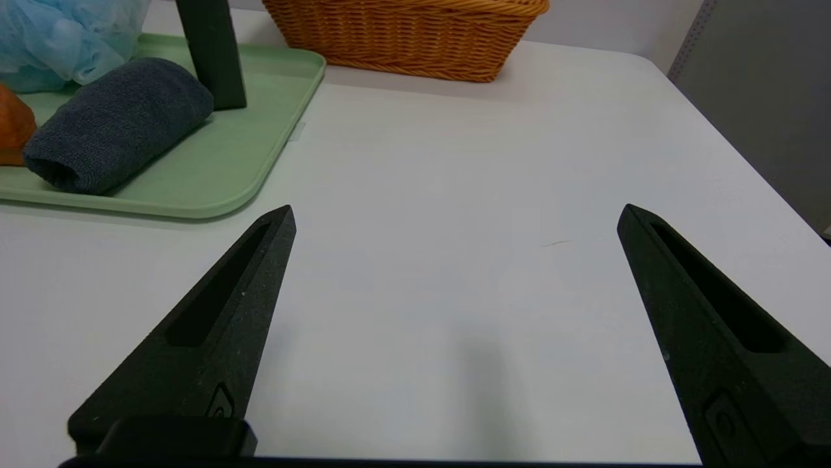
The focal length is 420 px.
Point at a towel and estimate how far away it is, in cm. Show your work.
Pixel: (125, 117)
Endpoints: (43, 178), (187, 71)
Size in the image = √((187 − 43)² + (178 − 71)²) = 179 px
Real size ≈ 11.6 cm
Depth = focal length × real size ÷ size in the image = 420 × 11.6 ÷ 179 = 27.2 cm
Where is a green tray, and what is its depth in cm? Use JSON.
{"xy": [203, 177], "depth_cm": 28.3}
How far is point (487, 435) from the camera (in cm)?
17.6
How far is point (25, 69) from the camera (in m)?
0.332
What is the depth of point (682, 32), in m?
0.561
